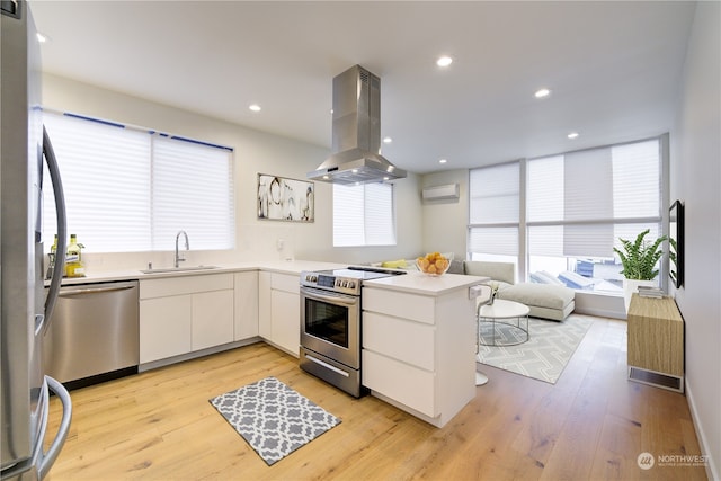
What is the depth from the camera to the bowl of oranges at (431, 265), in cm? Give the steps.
Opposite edges: (416, 263), (450, 263)
Physical size across the line of sight ≈ 28.0 cm
Apparent size = 450 - 416 = 34 px
Focal length ≈ 300 px
Distance from the camera = focal length × physical size / apparent size = 300 × 28.0 / 34 = 247.1 cm
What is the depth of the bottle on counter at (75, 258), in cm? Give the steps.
Opposite edges: (74, 233), (74, 277)
Physical size across the line of sight ≈ 38.1 cm
Apparent size = 277 - 233 = 44 px
Distance from the camera = focal length × physical size / apparent size = 300 × 38.1 / 44 = 259.8 cm
